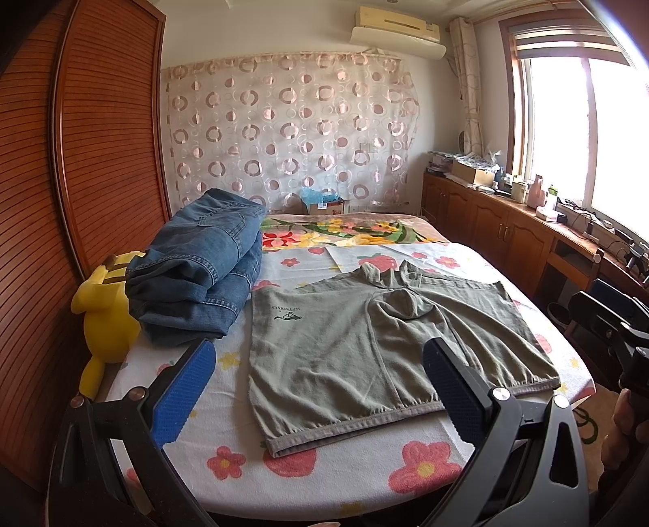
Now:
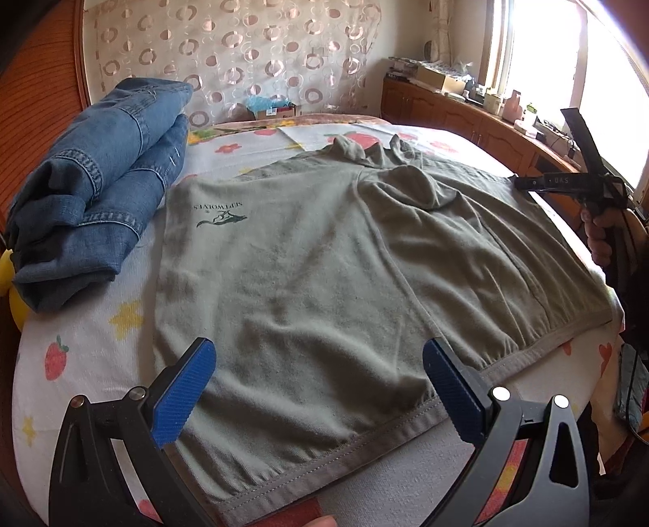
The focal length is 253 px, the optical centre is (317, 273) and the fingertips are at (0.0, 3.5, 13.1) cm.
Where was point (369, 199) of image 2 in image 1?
[372, 313]
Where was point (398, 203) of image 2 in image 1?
[388, 316]
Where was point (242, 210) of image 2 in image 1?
[300, 312]
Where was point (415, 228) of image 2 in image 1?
[394, 331]
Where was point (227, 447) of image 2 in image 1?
[282, 417]
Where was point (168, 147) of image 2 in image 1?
[252, 259]
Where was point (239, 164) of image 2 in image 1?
[298, 278]
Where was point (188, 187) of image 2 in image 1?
[267, 293]
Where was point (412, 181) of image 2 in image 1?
[403, 300]
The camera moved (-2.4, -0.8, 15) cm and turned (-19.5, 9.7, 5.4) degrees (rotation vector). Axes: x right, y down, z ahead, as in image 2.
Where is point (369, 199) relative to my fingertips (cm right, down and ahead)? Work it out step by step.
Match in image 1: (372, 313)
Lens distortion: small
With the camera's turn undone = (372, 313) rotated by (19.5, -9.7, -5.4) degrees = (328, 223)
Shift in x = 328 - 369 = -41 px
Pixels from centre = 328 - 317 = 11 px
Depth = (focal length * move right - pixels from centre * move ahead) / shift = (253 * (-2.4) - 11 * 15) / (-41) = (-607.2 - 165) / (-41) = -772.2 / (-41) = 18.8 cm
Right of the camera ≈ 4.0 cm
Down from the camera ≈ -5.8 cm
Offset = (right, down, depth) - fingertips = (4.0, -5.8, 18.8) - (0.0, 3.5, 13.1) = (4.0, -9.3, 5.7) cm
Between the fingers? no
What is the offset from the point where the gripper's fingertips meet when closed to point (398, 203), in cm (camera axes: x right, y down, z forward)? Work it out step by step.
Match in image 1: (388, 316)
Lens distortion: small
With the camera's turn undone = (388, 316) rotated by (19.5, -9.7, -5.4) degrees = (343, 224)
Shift in x = 343 - 398 = -55 px
Pixels from centre = 343 - 317 = 26 px
Depth = (focal length * move right - pixels from centre * move ahead) / shift = (253 * (-2.4) - 26 * 15) / (-55) = (-607.2 - 390) / (-55) = -997.2 / (-55) = 18.1 cm
Right of the camera ≈ 6.2 cm
Down from the camera ≈ -5.4 cm
Offset = (right, down, depth) - fingertips = (6.2, -5.4, 18.1) - (0.0, 3.5, 13.1) = (6.2, -8.9, 5.0) cm
Between the fingers? no
